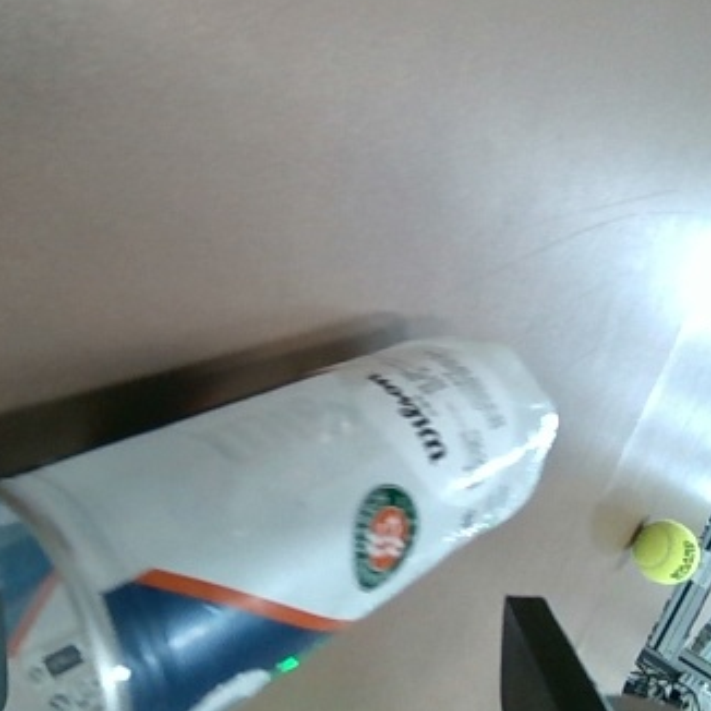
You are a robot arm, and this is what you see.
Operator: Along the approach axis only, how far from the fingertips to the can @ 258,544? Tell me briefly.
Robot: Looking down the gripper's axis, the fingertips are behind the can @ 258,544 by 3.5 cm.
